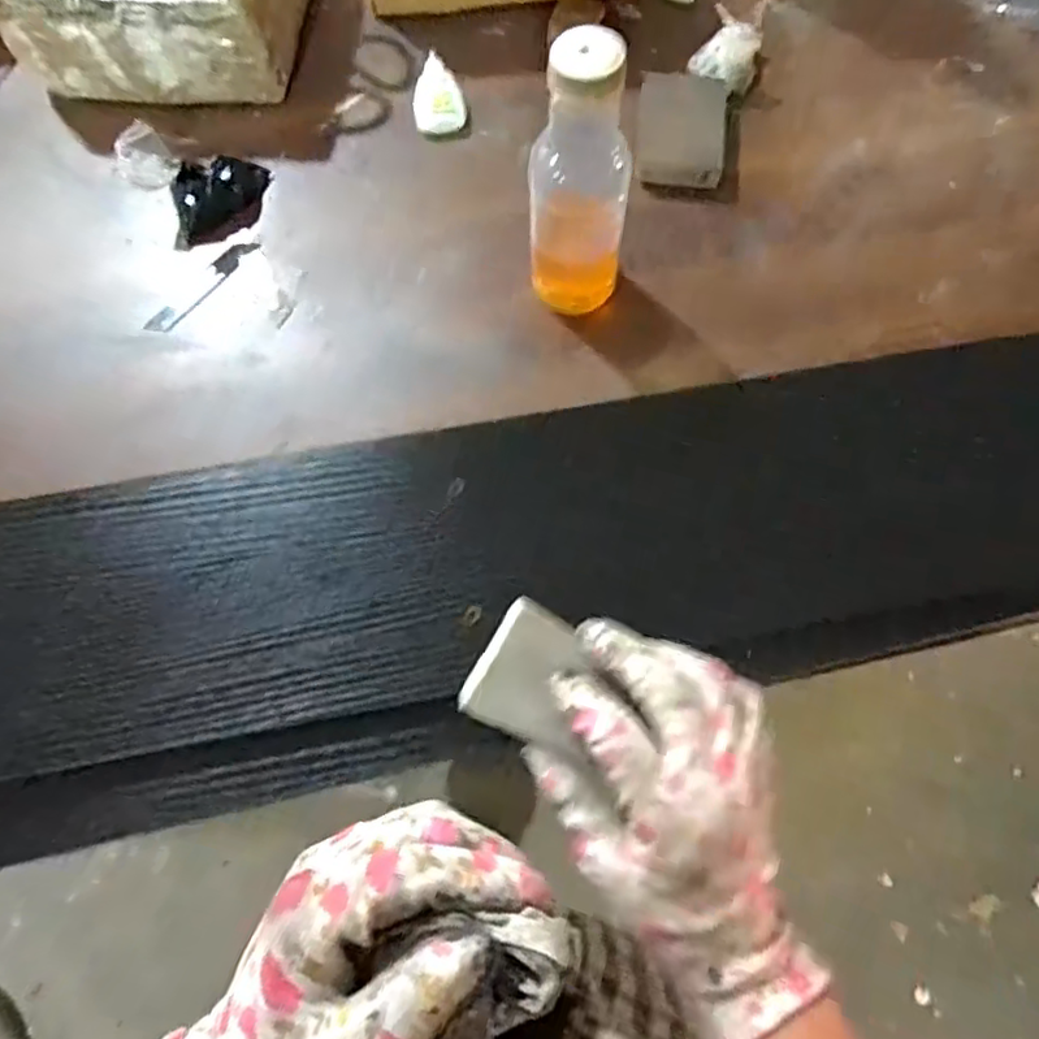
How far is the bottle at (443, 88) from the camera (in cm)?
64.4
